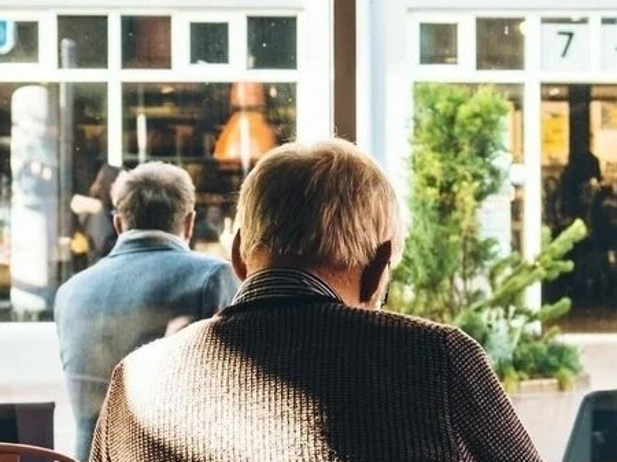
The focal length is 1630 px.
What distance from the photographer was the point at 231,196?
443 centimetres

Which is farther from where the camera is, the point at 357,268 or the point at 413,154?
the point at 413,154

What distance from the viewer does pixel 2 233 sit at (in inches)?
173

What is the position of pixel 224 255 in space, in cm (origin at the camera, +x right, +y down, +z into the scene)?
(-22, 7, 434)

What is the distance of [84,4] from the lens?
4.45 metres

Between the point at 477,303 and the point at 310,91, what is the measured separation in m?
0.74

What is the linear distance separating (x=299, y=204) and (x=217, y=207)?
2404mm

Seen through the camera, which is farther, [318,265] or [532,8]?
[532,8]

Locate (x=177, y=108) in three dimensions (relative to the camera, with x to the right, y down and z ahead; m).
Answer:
(-0.35, -0.33, 4.43)

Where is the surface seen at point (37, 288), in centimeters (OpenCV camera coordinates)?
(-72, 15, 438)

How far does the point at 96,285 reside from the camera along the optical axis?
4.30m

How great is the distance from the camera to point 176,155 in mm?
4414

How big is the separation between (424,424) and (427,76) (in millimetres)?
2788

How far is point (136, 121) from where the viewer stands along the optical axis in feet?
14.5

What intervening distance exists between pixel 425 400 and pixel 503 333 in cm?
269

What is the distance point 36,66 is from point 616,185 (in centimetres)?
163

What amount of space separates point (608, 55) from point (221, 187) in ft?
3.85

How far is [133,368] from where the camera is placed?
2026mm

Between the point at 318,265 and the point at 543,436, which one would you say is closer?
the point at 318,265

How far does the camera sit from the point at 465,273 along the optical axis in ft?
14.7

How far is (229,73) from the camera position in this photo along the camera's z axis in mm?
4457
